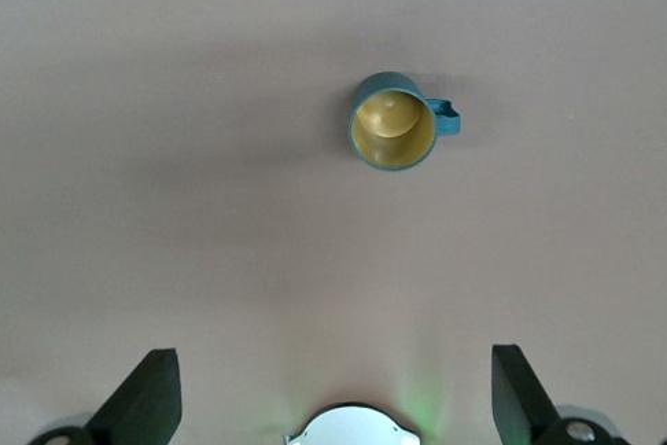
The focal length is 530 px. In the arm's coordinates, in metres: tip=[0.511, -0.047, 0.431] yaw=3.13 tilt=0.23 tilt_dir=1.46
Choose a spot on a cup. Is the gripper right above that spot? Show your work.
Cup: at (397, 125)
Spot straight below the gripper: (364, 92)
Gap right in the picture ≈ 0.035 m
Gap up in the picture ≈ -0.046 m
Picture right, in the arm's axes = (cos(yaw), sin(yaw)) = (cos(3.13), sin(3.13)) = (-1.000, 0.012)
Picture up, in the arm's axes = (-sin(yaw), cos(yaw)) = (-0.012, -1.000)
Move = gap right × picture right + gap up × picture up = 0.035 × (-1.000, 0.012) + (-0.046) × (-0.012, -1.000) = (-0.034, 0.046) m
Target = tip + move = (0.511, -0.047) + (-0.034, 0.046) = (0.477, -0.001) m
Distance to move = √((-0.034)² + 0.046²) = 0.057 m
Lined up (within 0.02 m)? 0.057 ≥ 0.02, so no
